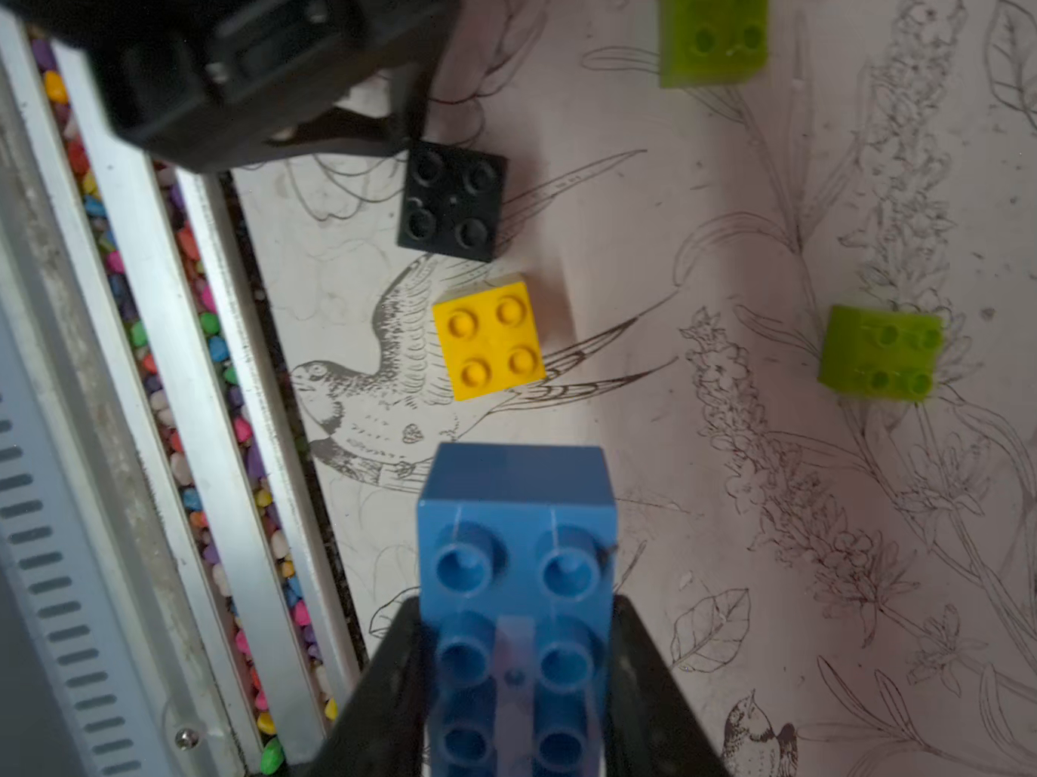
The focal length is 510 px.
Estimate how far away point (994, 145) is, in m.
0.199
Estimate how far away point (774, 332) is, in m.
0.210
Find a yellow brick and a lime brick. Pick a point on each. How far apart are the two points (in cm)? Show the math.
Yellow brick: at (484, 323), depth ≈ 16.7 cm
Lime brick: at (881, 348), depth ≈ 18.7 cm
Difference in the image plane ≈ 14.5 cm
Depth difference = 18.7 − 16.7 = 2.0 cm
Straight-line distance = √(difference in the image plane² + depth difference²) = √(14.5² + 2.0²) = 14.6 cm
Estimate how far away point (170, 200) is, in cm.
20.0
